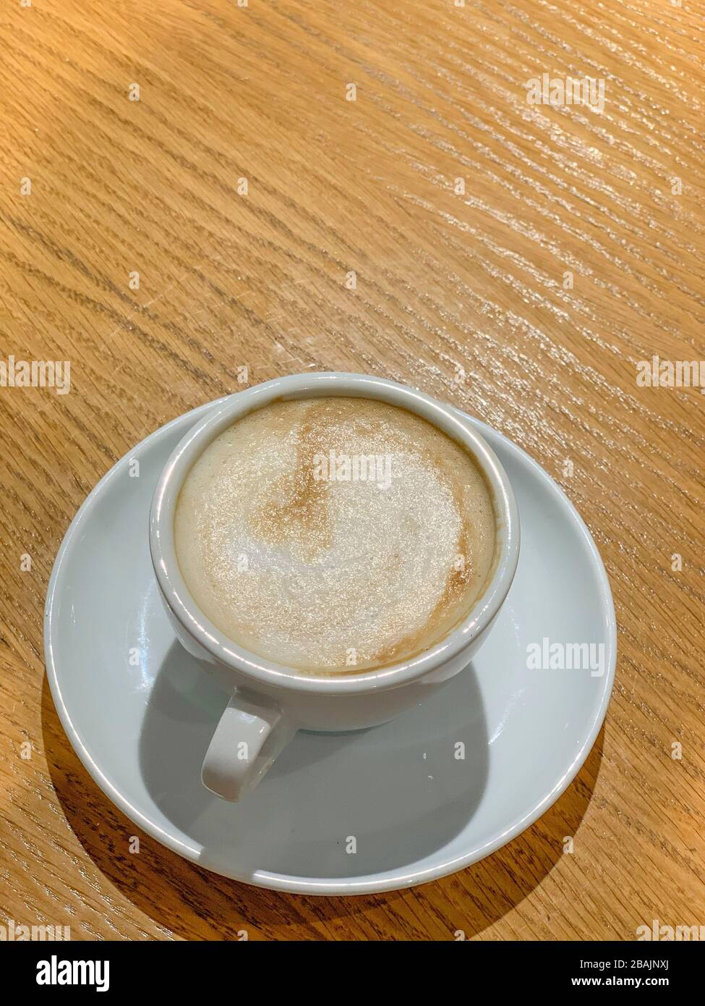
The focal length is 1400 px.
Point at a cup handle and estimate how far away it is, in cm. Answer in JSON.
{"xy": [244, 747], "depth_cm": 34.1}
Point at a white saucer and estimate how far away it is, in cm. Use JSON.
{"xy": [326, 770], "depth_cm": 38.7}
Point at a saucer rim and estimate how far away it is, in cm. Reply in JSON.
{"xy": [326, 882], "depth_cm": 36.2}
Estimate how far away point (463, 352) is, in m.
0.463
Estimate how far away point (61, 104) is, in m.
0.494
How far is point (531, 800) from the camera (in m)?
0.376
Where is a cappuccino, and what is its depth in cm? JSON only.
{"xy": [334, 533], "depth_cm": 36.9}
